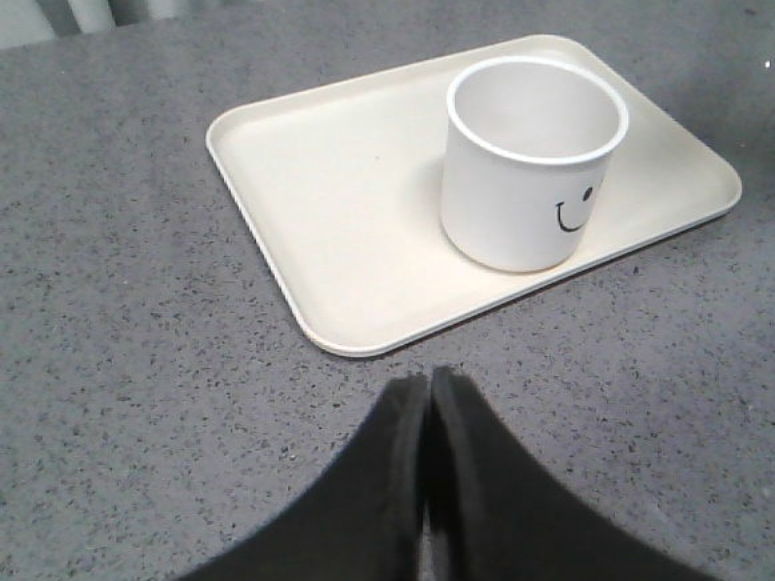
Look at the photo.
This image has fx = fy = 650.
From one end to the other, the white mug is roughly 119 mm.
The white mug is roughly 81 mm across.
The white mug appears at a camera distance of 387 mm.
